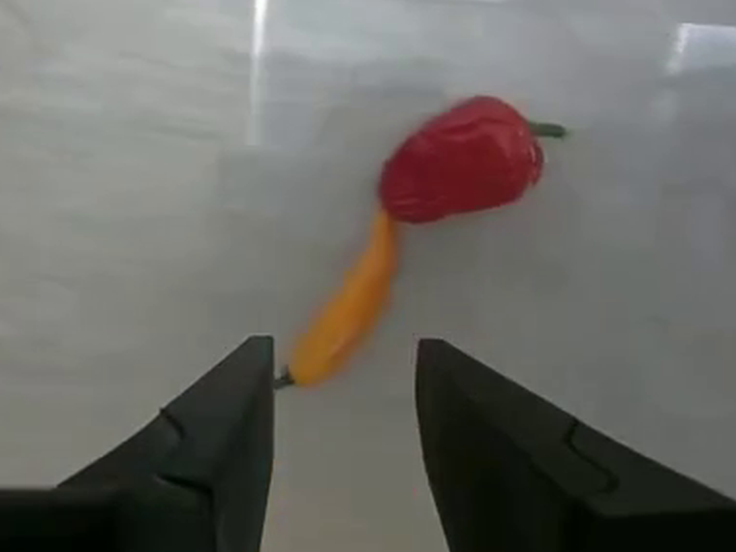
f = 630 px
Keeping the slim orange pepper near [345, 318] visible while masking the red berry, from which side of the image should a card slide in: left or right?
A. right
B. left
A. right
To slide the slim orange pepper near [345, 318] away from the red berry, which way should I push it, right or left, from the camera's view?
A. right
B. left
B. left
After applying np.flipud to the image, which would appear higher, the red berry or the slim orange pepper near [345, 318]?
A. the slim orange pepper
B. the red berry
A. the slim orange pepper
